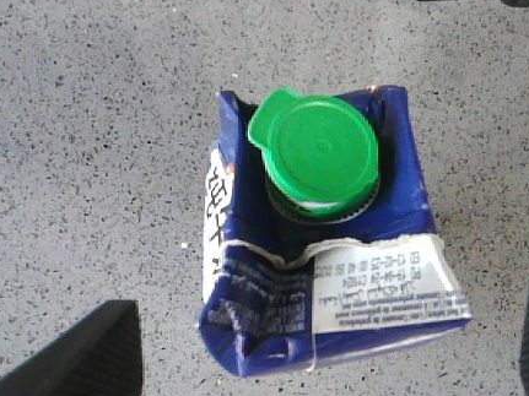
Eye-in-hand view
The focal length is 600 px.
[request] Exceeds 3 inches in width: the green cap @ (317, 144)?
[reply] nope
